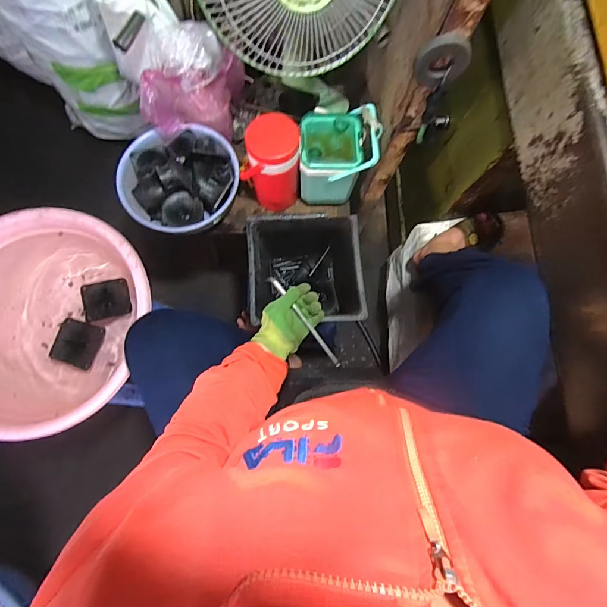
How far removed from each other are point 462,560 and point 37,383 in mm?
803

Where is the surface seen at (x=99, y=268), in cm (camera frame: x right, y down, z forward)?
(-46.2, -8.2, 78.2)

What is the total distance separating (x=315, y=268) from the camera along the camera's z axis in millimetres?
913

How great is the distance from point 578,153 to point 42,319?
1.008 metres

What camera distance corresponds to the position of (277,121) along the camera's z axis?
651 millimetres

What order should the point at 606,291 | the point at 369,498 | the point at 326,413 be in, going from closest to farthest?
the point at 369,498
the point at 326,413
the point at 606,291

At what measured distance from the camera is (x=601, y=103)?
47.7 centimetres

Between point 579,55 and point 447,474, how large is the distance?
0.601 m

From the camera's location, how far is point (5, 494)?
1186mm

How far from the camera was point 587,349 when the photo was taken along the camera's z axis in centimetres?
49.6

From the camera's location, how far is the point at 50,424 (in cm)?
63.7

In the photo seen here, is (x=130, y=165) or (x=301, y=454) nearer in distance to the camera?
(x=301, y=454)

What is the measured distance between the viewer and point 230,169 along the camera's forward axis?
808mm

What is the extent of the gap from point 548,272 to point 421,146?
612 millimetres

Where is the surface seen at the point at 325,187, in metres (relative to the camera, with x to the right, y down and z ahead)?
(0.047, -0.261, 0.789)

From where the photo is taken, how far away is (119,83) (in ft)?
3.297

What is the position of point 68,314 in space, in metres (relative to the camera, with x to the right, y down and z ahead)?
(-0.526, 0.022, 0.774)

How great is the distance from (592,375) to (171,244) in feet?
3.516

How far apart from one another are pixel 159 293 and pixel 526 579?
119.3cm

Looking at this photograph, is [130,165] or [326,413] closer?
[326,413]

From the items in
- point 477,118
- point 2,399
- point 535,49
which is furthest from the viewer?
point 477,118

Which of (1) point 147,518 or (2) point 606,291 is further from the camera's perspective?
(2) point 606,291

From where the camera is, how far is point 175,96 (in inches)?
29.79
